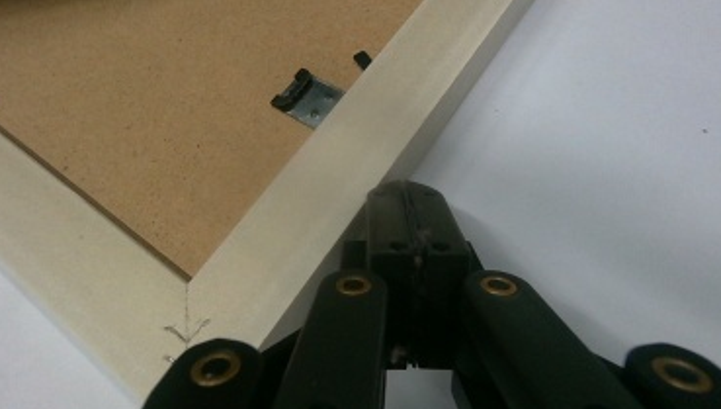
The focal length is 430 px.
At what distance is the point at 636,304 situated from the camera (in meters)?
0.102

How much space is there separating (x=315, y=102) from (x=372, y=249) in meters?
0.071

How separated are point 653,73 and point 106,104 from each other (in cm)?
18.5

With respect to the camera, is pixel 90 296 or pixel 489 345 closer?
pixel 489 345

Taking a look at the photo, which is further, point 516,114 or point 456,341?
point 516,114

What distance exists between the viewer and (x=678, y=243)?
107 mm

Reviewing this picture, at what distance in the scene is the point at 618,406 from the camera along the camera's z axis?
4.8 cm

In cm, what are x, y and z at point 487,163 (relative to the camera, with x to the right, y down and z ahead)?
(3.6, -1.2, 12.2)

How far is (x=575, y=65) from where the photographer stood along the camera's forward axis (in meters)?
0.132

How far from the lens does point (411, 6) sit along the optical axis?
6.18 inches

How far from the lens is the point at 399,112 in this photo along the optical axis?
108 millimetres

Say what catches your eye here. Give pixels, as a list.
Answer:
- small metal hanger clip (305,94)

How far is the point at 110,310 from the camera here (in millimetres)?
97

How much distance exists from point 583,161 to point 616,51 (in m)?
0.043

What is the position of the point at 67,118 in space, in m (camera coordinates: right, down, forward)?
(-0.108, -0.032, 0.154)

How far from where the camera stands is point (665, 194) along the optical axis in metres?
0.112

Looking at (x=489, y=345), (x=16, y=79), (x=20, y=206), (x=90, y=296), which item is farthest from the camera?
(x=16, y=79)

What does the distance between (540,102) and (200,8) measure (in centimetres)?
13.8
